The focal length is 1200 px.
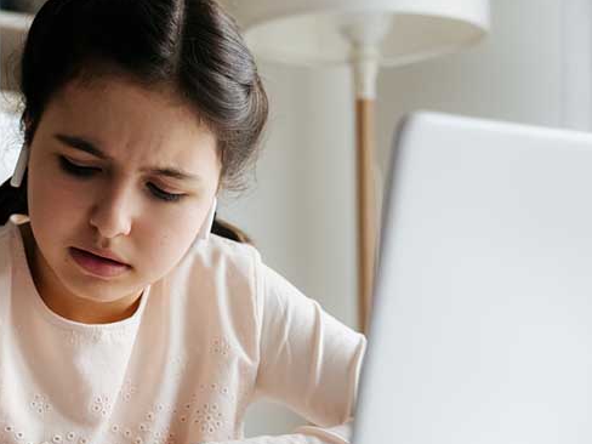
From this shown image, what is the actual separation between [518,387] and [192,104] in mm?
586

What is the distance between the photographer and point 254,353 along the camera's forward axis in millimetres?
1270

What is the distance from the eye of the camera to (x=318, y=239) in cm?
284

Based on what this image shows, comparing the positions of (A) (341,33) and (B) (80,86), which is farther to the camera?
(A) (341,33)

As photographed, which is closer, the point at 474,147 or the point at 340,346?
the point at 474,147

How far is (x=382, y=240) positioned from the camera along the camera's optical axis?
495 mm

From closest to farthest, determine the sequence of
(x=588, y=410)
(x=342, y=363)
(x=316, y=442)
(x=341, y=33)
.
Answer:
(x=588, y=410) → (x=316, y=442) → (x=342, y=363) → (x=341, y=33)

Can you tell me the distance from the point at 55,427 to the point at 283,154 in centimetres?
170

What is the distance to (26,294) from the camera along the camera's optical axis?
3.79 feet

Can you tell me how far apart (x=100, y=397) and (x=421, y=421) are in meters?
0.68

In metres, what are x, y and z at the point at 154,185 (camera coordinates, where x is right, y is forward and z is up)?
(-0.12, 1.06, 0.03)

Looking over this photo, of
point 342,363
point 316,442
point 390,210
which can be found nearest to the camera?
point 390,210

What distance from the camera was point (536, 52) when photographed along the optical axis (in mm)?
2498

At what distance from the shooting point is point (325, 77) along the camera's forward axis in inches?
113

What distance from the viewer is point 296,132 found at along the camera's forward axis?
283cm

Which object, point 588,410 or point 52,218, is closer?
point 588,410

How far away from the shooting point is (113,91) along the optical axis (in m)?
1.06

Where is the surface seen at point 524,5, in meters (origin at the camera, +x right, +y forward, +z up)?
(0.48, 2.54, 0.45)

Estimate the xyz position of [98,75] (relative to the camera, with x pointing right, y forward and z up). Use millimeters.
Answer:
(-176, 1080, 130)

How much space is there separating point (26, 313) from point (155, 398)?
161mm

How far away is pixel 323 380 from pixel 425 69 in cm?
160

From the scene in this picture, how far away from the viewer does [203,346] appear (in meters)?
1.26

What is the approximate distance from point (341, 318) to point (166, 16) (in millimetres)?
1768
